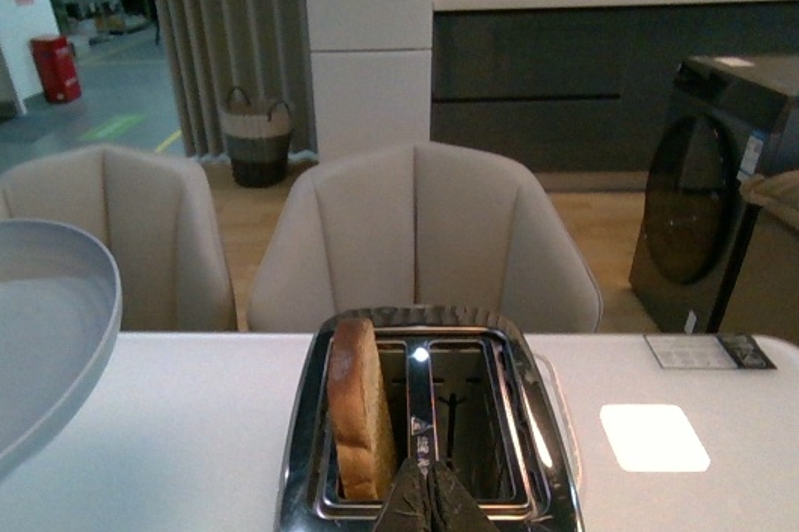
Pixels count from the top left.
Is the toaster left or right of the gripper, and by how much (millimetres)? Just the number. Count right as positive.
+51
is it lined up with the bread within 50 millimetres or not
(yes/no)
No
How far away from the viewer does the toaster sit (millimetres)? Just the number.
413
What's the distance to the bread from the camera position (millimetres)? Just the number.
297
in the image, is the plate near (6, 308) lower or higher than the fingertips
Higher
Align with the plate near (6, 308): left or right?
left
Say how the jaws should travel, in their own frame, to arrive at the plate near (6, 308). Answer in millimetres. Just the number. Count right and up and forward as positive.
-200, -69, +202
